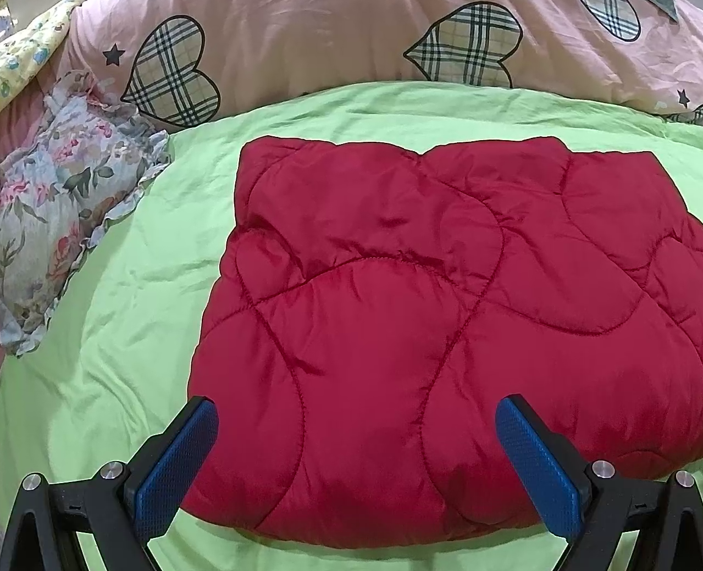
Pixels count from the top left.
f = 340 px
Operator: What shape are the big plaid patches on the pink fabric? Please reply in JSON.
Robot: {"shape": "heart"}
Operator: The red quilted jacket at [456, 321] — depth? Measure in mm. No need to be exact.
Robot: Estimated at 193 mm.
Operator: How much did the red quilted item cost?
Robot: Can't tell from the photo.
Operator: please estimate depth for the pink duvet at [308, 19]
Measure in mm. No need to be exact.
Robot: I'd estimate 383 mm.
Operator: What's the length of the vector from the red quilted jacket at [456, 321] to the spot at [385, 361]? Measure in mm. No need to be exact.
Robot: roughly 48 mm
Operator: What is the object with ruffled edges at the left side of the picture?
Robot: It looks like a pillow or cushion with a floral print.
